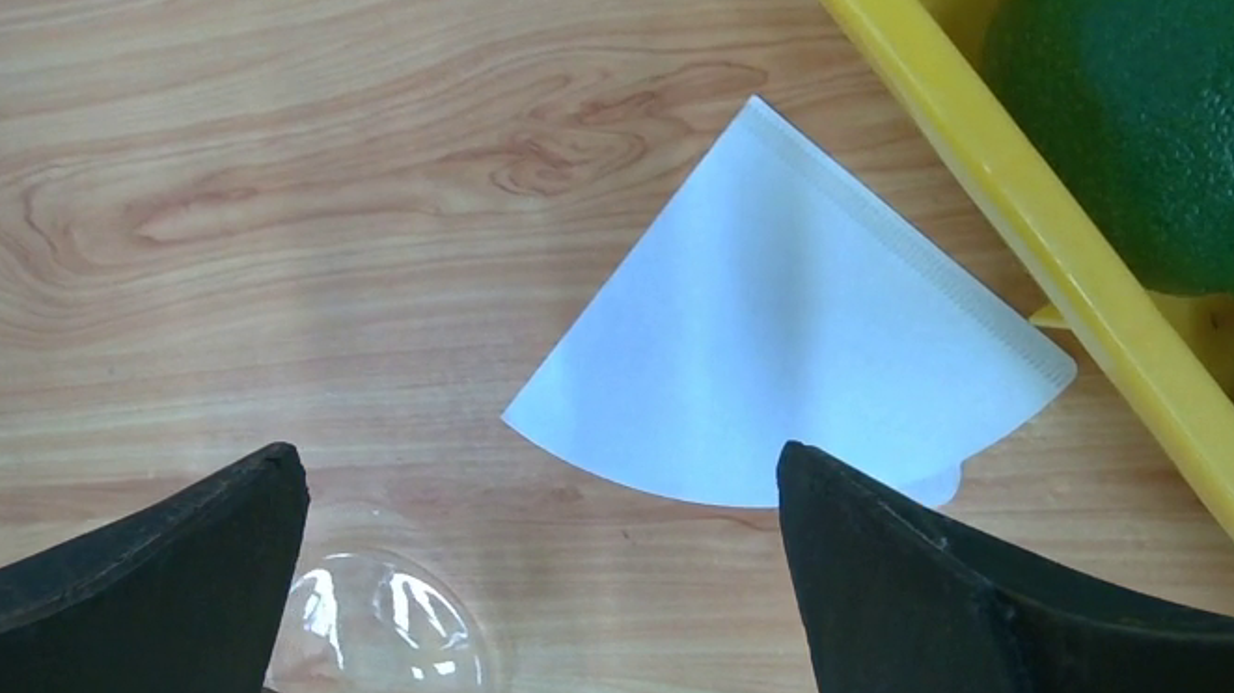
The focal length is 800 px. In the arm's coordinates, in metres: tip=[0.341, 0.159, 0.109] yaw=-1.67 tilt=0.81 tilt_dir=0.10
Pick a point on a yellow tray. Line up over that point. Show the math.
Yellow tray: pixel (1156, 356)
Where the gripper would land: (591, 399)
Gap right in the image ≈ 0.120 m
Gap up in the image ≈ 0.019 m
Image right, in the arm's axes = (cos(yaw), sin(yaw)) = (cos(-1.67), sin(-1.67)) = (-0.099, -0.995)
Image up, in the arm's axes = (-sin(yaw), cos(yaw)) = (0.995, -0.099)
Move = gap right * image right + gap up * image up = 0.120 * (-0.099, -0.995) + 0.019 * (0.995, -0.099) = (0.007, -0.121) m
New position = tip + move = (0.341, 0.159) + (0.007, -0.121) = (0.348, 0.038) m
Length of the move = sqrt(0.007^2 + (-0.121)^2) = 0.121 m
Lined up already (within 0.02 m)? 0.121 >= 0.02, so no
